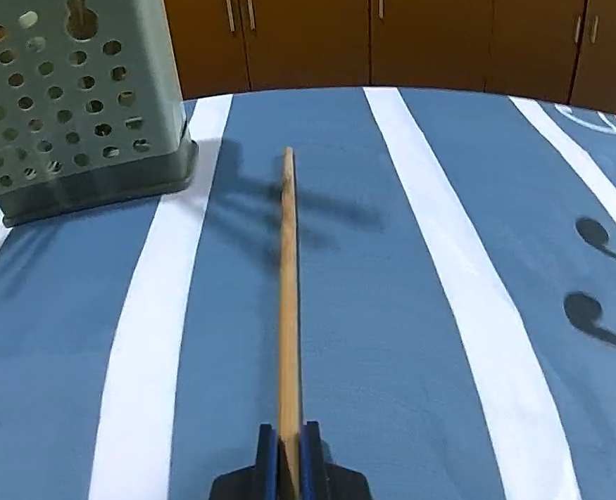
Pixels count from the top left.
further back: the spot at pixel <538, 439> or the spot at pixel <328, 351>	spot at pixel <328, 351>
depth to the spot at pixel <557, 61> (centimeters)	131.5
the spot at pixel <108, 8> farther than the spot at pixel <517, 379> by (centimeters)	2.2
